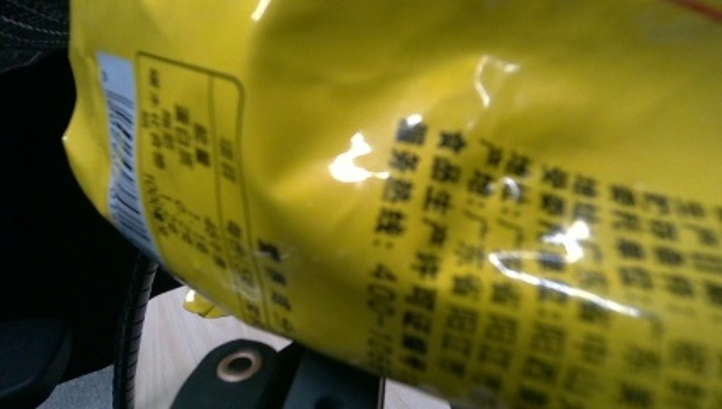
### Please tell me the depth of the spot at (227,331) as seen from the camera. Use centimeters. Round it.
30

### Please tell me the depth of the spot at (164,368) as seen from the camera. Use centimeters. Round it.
26

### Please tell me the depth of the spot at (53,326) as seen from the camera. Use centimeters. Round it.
26

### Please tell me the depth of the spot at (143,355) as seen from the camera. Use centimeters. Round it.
28

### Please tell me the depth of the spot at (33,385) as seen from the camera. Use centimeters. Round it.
23

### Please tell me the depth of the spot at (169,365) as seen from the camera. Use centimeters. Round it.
27

